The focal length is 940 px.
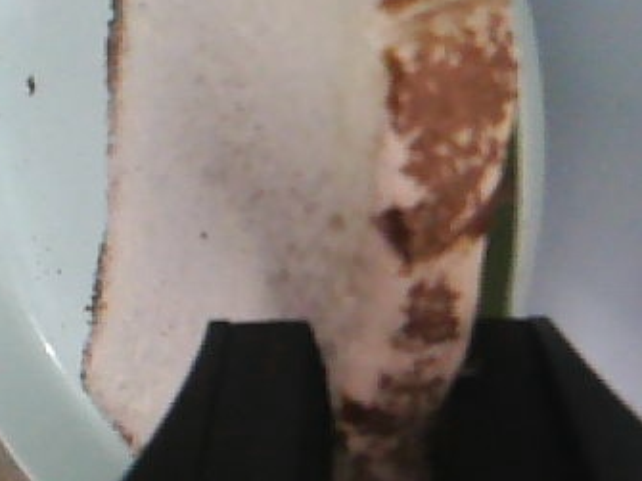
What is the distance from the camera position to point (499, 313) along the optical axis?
128 mm

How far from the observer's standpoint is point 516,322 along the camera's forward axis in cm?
11.8

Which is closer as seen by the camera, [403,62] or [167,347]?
[403,62]

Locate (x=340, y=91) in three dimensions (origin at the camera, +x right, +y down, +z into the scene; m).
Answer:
(0.002, -0.017, 0.109)

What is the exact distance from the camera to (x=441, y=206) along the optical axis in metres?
0.10

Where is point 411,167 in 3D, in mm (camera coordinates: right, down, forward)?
(10, -8, 100)

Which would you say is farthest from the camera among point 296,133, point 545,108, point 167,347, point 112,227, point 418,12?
point 112,227

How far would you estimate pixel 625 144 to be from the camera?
0.14 meters

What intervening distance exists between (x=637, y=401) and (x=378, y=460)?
5.6 centimetres

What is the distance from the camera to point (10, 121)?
0.24m

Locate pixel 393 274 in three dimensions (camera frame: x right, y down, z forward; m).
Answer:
(0.008, 0.004, 0.104)

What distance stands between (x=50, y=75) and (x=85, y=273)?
4.8 cm

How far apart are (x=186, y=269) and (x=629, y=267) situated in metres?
0.07

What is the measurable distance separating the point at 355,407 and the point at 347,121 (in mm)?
32

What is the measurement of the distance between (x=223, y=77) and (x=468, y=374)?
0.195 ft

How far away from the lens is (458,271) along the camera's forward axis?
10.4 centimetres

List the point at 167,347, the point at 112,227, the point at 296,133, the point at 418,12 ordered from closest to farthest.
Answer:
the point at 418,12, the point at 296,133, the point at 167,347, the point at 112,227

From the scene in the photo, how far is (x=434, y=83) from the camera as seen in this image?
0.10 metres

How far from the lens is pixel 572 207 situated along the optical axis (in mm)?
146

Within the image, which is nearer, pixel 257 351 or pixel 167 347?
pixel 257 351

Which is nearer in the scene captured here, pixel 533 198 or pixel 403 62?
pixel 403 62

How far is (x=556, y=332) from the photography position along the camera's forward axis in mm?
114

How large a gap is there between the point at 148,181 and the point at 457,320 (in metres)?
0.08
